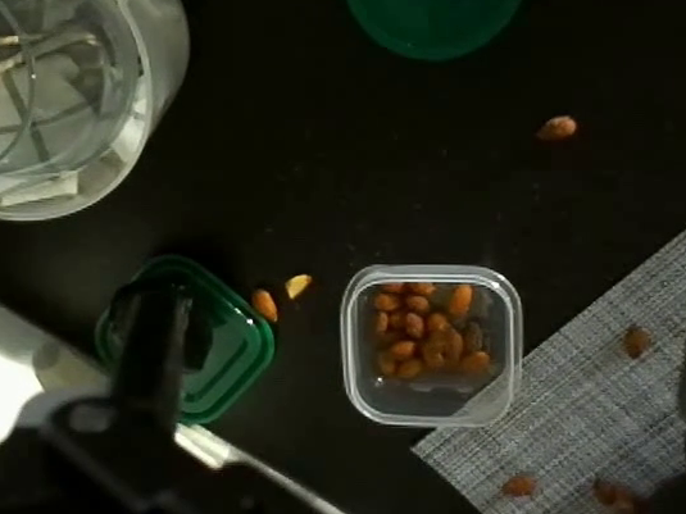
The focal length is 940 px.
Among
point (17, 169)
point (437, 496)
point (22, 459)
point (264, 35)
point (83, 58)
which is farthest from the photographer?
point (437, 496)

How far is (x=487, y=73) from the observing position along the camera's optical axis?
18.47 inches

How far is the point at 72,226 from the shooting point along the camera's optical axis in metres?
0.527

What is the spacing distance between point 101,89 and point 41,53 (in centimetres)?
3.7

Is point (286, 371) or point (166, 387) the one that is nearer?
point (166, 387)

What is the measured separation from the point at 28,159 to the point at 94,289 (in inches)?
6.03

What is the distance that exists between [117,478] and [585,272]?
1.395ft

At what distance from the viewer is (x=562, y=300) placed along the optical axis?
0.506 m

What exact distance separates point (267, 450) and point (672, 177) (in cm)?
27.2

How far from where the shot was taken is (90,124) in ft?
1.339

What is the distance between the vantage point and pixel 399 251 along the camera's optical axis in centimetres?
50.8

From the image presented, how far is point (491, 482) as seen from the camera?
0.546m

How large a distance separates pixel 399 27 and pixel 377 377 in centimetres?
18.8

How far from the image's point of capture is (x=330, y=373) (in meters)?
0.540

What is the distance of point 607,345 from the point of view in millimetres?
511

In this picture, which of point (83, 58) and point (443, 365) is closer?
point (83, 58)

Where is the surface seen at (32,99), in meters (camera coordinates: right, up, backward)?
(-0.143, 0.073, -0.419)

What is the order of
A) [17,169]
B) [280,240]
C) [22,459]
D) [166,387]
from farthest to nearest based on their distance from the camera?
[280,240] > [17,169] > [166,387] > [22,459]

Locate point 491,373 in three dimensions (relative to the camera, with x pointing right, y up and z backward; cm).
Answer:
(7.8, -6.2, -51.3)

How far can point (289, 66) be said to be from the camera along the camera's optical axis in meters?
0.479

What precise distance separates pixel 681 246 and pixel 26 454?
42.9cm

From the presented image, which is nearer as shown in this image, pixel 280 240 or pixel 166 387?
pixel 166 387

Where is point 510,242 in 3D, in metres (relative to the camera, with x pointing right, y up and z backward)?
(0.086, 0.008, -0.498)
